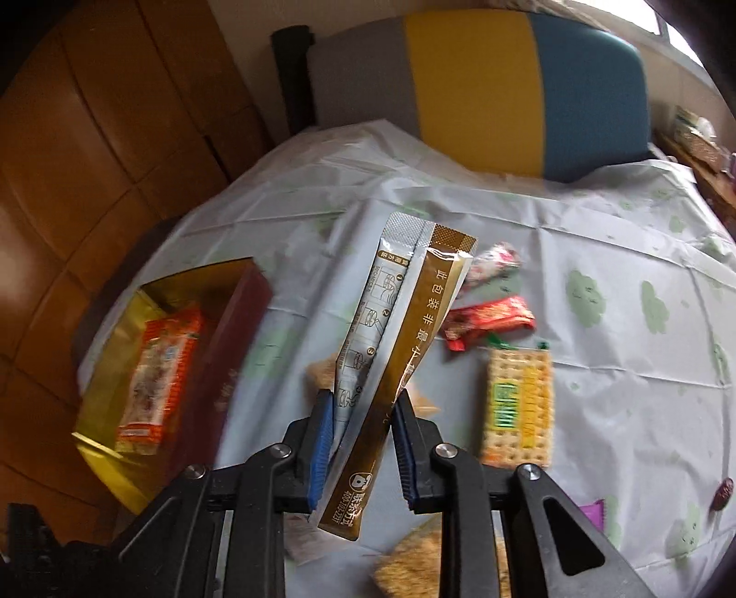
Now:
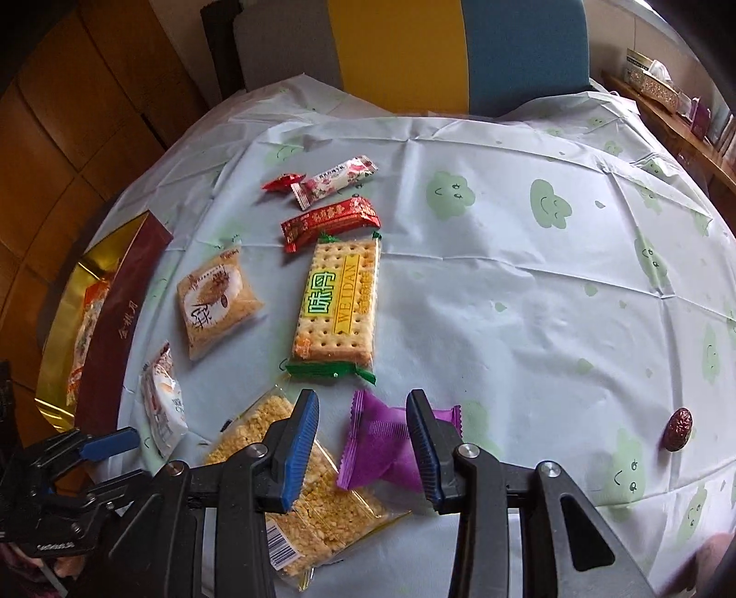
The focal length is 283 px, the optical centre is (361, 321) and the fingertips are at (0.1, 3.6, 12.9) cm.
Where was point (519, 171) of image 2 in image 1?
[630, 271]
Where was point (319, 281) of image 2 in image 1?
[501, 392]
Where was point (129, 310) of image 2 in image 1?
[229, 379]
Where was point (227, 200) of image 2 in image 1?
[354, 265]
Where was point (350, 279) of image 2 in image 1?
[531, 393]
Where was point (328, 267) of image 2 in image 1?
[509, 379]
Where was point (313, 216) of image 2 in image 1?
[478, 313]
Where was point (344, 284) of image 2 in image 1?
[526, 398]
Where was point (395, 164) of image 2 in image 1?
[534, 256]
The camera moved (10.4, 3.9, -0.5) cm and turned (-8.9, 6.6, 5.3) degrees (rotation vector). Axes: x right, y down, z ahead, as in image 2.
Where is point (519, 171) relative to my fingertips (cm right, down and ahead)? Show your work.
Same point in image 1: (630, 271)
Lens distortion: too large to triangulate
Depth by eye ≈ 22.2 cm
Right of the camera ≈ 15.9 cm
Down from the camera ≈ -15.1 cm
From the fingertips = (right, down, depth) − fingertips = (15.9, -15.1, 22.2) − (0.1, 3.6, 12.9) = (15.8, -18.7, 9.3) cm
Would the fingertips close on that exact spot? no
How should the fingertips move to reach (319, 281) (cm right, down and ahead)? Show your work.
Same point in image 1: (501, 392)
Lens distortion: too large to triangulate
Depth by eye ≈ 18.5 cm
Right of the camera = (x − centre x) × depth / focal length = (319 − 361) × 18.5 / 283 = -2.7 cm
Down from the camera = (y − centre y) × depth / focal length = (281 − 321) × 18.5 / 283 = -2.6 cm
From the fingertips = (right, down, depth) − fingertips = (-2.7, -2.6, 18.5) − (0.1, 3.6, 12.9) = (-2.8, -6.2, 5.6) cm
Would the fingertips close on that exact spot? no
